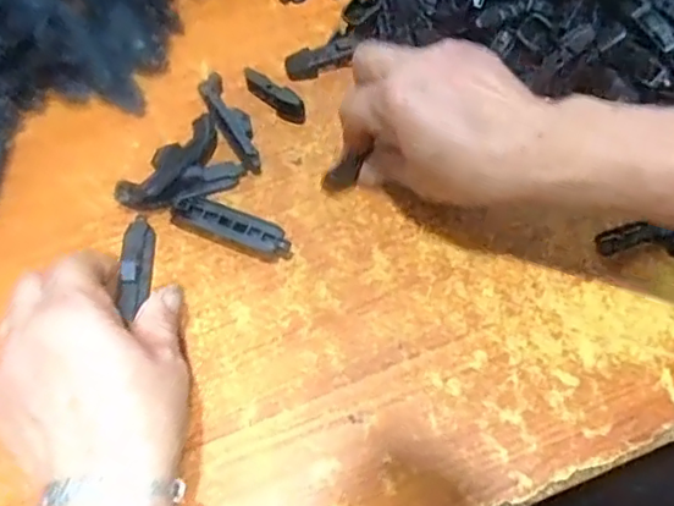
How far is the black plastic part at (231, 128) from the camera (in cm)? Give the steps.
Opposite edges: (202, 81), (260, 171)
Real size ≈ 6.7 cm
Apparent size = √((260 - 202)² + (171 - 81)²) = 107 px
Focal length ≈ 720 px
Distance from the camera = focal length × real size / apparent size = 720 × 6.7 / 107 = 45.1 cm
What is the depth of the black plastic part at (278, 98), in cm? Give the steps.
Opposite edges: (244, 68), (305, 120)
Real size ≈ 5.0 cm
Apparent size = √((305 - 244)² + (120 - 68)²) = 80 px
Distance from the camera = focal length × real size / apparent size = 720 × 5.0 / 80 = 45.0 cm
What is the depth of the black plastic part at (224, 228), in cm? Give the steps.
Opposite edges: (173, 205), (290, 250)
Real size ≈ 7.2 cm
Apparent size = √((290 - 173)² + (250 - 205)²) = 125 px
Distance from the camera = focal length × real size / apparent size = 720 × 7.2 / 125 = 41.5 cm
